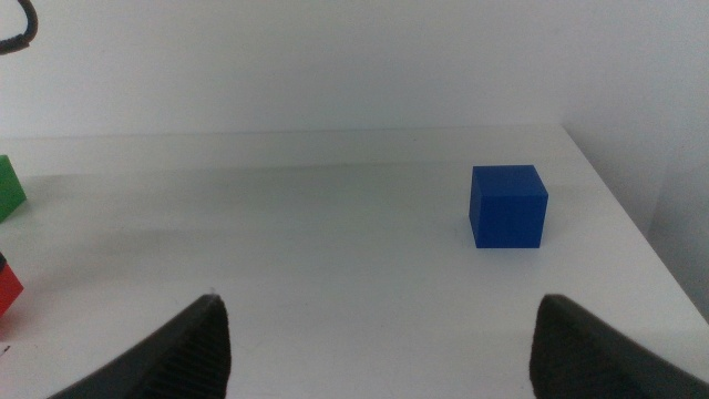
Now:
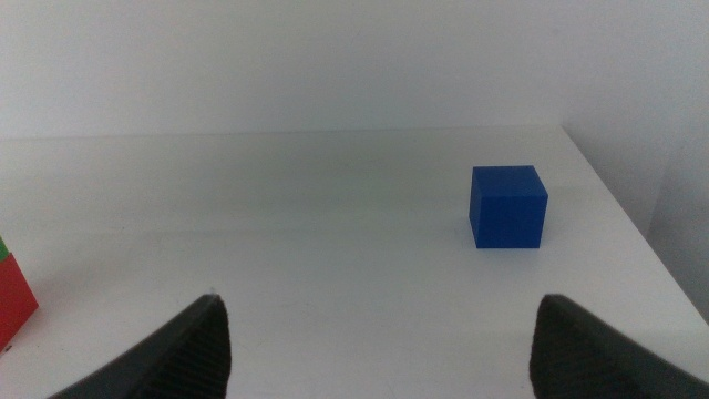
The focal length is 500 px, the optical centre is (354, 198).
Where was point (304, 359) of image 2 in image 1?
[303, 359]
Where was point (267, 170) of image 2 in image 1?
[267, 169]
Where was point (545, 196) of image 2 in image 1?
[545, 196]
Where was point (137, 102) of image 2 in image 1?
[137, 101]
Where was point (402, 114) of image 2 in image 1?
[402, 113]
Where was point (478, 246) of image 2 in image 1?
[477, 246]
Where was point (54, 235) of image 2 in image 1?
[53, 234]
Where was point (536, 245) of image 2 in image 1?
[536, 245]
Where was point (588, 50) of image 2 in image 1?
[589, 49]
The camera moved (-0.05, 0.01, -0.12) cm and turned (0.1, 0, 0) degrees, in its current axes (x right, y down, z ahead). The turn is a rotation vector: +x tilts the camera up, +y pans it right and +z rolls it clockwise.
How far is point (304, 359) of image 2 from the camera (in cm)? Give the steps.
Match in image 1: (303, 359)
Lens distortion: small
Corrected for the turn = (303, 359) rotated by (-0.1, 0, 0) degrees = (303, 360)
Shift in x = 303 - 304 = -1 px, too small to triangulate
Depth by eye ≈ 32.9 cm
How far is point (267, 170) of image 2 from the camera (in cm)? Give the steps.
Match in image 1: (267, 169)
Lens distortion: small
Corrected for the turn = (267, 169) rotated by (-0.1, 0, 0) degrees = (267, 170)
Shift in x = 267 - 267 = 0 px, too small to triangulate
Depth by eye ≈ 55.5 cm
